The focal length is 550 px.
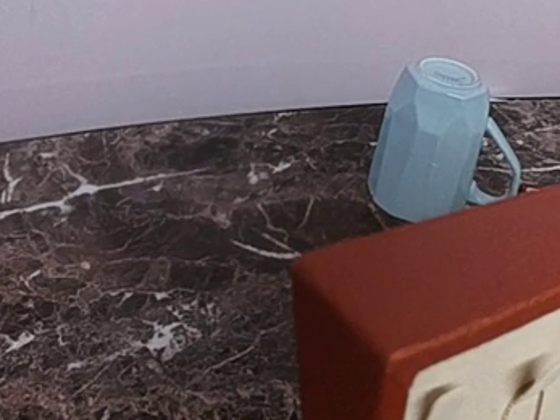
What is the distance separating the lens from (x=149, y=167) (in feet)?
1.481

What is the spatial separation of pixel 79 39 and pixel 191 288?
0.259 metres

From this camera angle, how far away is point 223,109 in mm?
547

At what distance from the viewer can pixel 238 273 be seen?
367 millimetres

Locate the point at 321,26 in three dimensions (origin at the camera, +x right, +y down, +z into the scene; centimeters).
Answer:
(3.9, -17.8, 51.9)

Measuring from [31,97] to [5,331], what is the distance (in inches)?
9.92

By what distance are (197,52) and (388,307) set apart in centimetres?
47.0

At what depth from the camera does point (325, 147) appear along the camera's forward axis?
48.8 cm

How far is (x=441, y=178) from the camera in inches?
15.31

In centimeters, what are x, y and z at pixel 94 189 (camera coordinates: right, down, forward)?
(-14.7, -1.6, 42.4)

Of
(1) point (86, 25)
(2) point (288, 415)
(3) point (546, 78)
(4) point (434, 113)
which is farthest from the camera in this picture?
(3) point (546, 78)

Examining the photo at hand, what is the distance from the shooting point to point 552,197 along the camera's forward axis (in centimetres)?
9.7

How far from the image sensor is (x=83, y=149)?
46.6 centimetres

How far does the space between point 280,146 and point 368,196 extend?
9.6 cm

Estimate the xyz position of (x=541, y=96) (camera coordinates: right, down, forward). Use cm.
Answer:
(33.7, -15.0, 65.4)

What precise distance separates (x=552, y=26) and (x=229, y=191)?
44.8cm

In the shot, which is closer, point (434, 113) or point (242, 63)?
point (434, 113)

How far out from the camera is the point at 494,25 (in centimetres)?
56.6

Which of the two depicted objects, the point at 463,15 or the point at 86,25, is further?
the point at 463,15

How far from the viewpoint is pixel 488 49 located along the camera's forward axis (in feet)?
1.920

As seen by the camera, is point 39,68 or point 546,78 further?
point 546,78

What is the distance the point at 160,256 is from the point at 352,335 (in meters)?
0.320

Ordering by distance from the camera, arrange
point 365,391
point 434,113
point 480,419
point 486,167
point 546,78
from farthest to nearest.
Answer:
point 546,78, point 486,167, point 434,113, point 480,419, point 365,391
